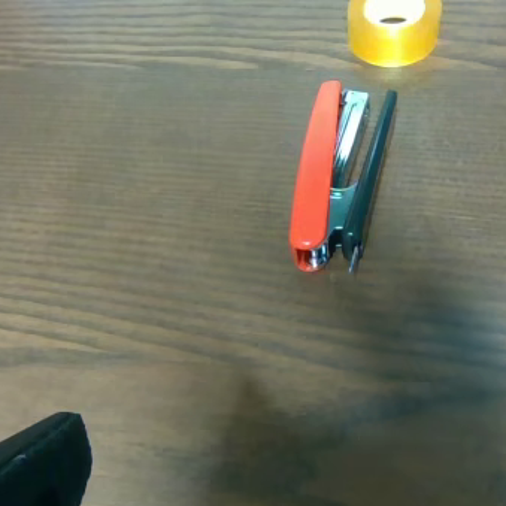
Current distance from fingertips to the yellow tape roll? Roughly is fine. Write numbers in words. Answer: Twenty-three centimetres.
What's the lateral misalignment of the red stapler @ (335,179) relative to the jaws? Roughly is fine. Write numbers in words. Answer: One centimetre to the right.
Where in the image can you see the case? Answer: Not visible.
